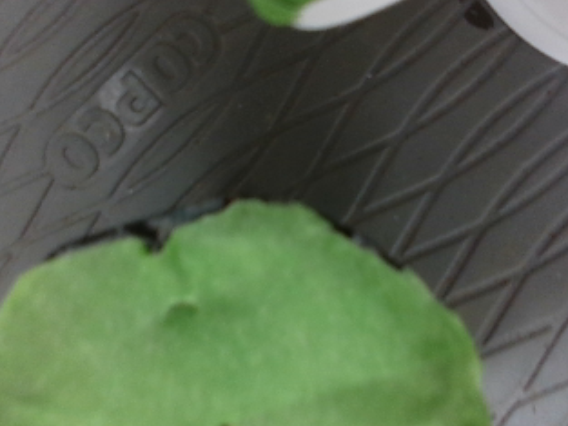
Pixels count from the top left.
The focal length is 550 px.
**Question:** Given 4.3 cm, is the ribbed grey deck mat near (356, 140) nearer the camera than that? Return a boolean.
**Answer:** False

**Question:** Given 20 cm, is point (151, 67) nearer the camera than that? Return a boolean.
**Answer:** True

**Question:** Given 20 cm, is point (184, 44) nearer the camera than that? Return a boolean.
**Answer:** True

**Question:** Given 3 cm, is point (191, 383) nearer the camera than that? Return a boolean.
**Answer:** False

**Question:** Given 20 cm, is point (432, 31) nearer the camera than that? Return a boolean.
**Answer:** True

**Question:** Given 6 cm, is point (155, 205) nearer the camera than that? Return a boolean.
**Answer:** False

